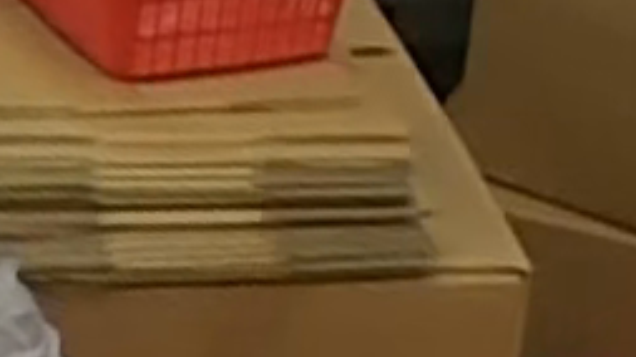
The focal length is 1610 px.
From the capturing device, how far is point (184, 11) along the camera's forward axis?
0.855 metres

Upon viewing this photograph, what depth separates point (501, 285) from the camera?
0.864 metres

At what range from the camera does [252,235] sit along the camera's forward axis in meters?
0.813

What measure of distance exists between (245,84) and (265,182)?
0.086 metres

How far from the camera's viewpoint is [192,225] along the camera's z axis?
0.806 m

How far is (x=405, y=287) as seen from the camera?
2.775ft

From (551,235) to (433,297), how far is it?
0.894 meters

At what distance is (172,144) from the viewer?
0.815m

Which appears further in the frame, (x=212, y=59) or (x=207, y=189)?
(x=212, y=59)

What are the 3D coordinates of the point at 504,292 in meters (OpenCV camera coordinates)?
(0.097, 0.060, 0.867)

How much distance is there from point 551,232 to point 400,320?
2.931 ft

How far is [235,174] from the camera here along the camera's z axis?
81.5 centimetres

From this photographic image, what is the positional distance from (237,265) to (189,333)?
0.163 ft

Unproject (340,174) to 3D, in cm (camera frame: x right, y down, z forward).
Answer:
(1.1, -0.2, 82.4)

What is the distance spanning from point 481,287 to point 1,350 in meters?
0.348

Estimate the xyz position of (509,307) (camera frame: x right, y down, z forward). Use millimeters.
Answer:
(100, 68, 870)

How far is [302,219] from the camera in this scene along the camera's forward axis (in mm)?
818

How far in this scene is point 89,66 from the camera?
0.896m

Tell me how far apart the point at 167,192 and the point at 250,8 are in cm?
12.9
